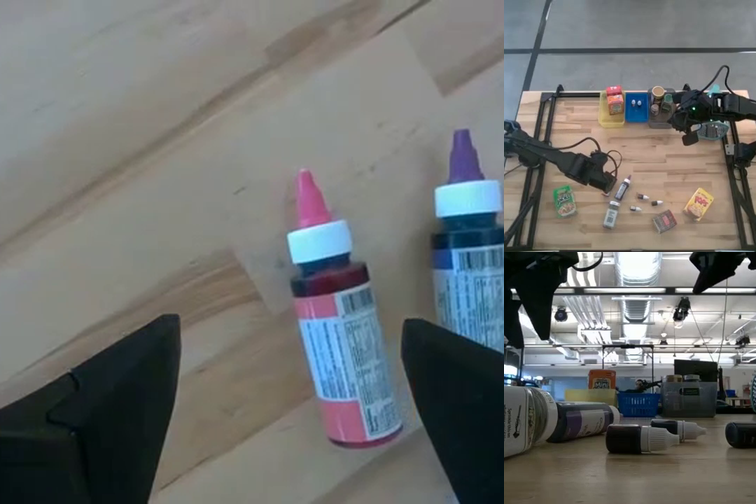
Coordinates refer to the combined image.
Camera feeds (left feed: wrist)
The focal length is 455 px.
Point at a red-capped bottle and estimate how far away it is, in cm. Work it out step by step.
Position in the image: (345, 355)
Edges: (303, 169), (368, 446)
Span in the image = √((368 - 303)² + (446 - 169)²) = 285 px
Physical span ≈ 12.1 cm
Depth = focal length · physical span / span in the image = 455 · 12.1 / 285 = 19.3 cm
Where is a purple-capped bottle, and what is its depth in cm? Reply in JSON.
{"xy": [475, 270], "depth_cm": 19.1}
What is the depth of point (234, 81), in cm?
21.5
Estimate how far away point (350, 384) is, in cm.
18.9
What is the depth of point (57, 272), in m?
0.21
